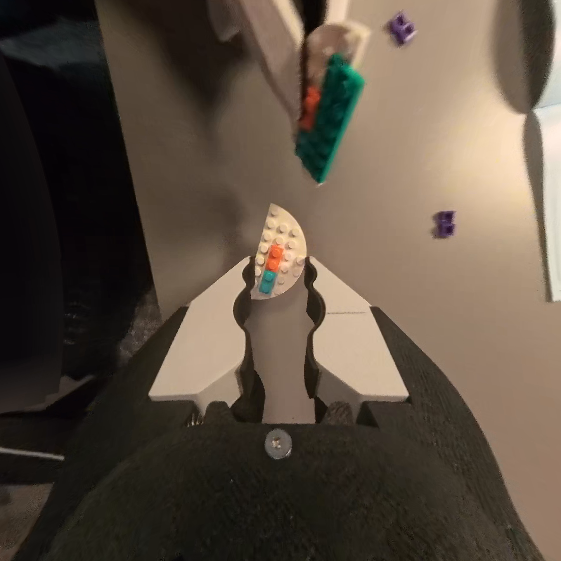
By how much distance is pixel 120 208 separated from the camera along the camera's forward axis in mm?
263

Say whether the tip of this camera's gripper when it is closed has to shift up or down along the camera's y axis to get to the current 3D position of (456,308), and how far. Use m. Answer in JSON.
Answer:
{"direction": "down", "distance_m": 0.034}

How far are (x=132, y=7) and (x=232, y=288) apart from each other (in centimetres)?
21.7

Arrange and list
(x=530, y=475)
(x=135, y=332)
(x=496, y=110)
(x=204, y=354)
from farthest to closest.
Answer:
(x=135, y=332) → (x=530, y=475) → (x=496, y=110) → (x=204, y=354)

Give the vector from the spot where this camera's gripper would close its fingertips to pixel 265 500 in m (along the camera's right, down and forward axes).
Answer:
(-0.002, 0.053, -0.111)

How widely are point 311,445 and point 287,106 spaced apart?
12.5 centimetres

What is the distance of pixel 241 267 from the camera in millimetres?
120

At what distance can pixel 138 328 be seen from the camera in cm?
30.6

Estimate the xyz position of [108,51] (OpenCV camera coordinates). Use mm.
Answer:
(-122, -162, 166)

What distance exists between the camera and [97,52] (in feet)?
0.897

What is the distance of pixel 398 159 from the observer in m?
0.161

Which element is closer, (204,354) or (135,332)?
(204,354)

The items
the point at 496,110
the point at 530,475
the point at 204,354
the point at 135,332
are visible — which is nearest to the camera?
the point at 204,354

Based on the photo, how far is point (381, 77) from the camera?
0.157m

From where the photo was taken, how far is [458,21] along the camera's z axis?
0.150 meters

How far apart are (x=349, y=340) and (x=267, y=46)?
11.4 cm

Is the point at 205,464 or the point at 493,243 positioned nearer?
the point at 205,464

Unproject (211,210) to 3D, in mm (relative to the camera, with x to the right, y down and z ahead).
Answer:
(-51, -52, 174)

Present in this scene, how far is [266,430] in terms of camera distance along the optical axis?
0.171 feet

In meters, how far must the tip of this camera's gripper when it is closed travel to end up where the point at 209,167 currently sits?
0.087

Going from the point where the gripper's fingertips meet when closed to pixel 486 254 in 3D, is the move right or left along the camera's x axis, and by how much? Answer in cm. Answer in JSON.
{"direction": "right", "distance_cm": 14.4}

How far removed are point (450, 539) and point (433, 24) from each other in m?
0.246

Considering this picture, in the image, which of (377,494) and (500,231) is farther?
(500,231)

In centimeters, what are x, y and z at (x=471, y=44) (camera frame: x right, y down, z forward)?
(12.3, -15.1, 15.1)

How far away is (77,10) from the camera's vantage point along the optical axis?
261 millimetres

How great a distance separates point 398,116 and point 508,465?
26.8 centimetres

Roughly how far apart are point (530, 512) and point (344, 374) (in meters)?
0.255
